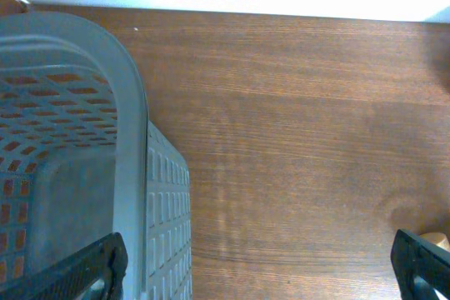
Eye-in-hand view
### Is the tool tip left of the grey plastic basket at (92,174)?
no

### how far away is the grey plastic basket from the camera in this shot
Use cm. Round it.
43

